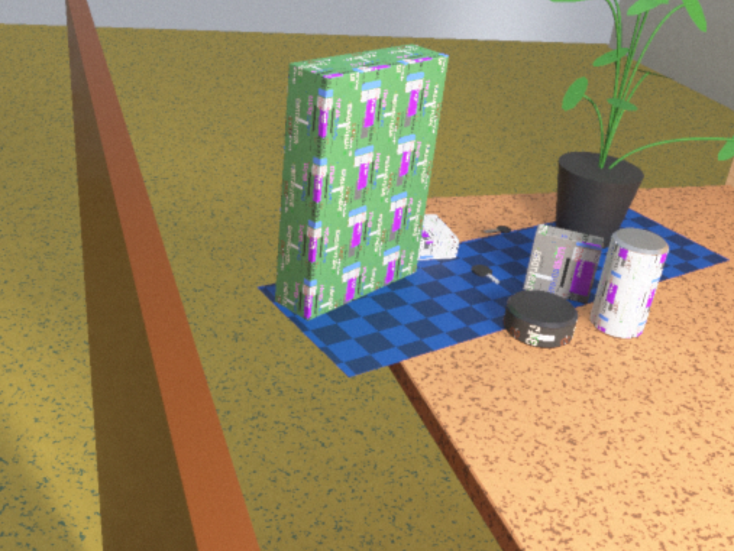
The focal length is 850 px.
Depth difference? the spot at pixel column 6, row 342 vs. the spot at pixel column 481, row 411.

54.6 inches.

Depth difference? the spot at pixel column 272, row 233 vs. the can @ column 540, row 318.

78.9 inches.

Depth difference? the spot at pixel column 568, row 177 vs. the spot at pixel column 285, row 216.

9.7 inches.

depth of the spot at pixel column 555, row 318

38.3 inches.

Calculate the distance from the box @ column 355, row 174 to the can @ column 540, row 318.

10.6 inches.

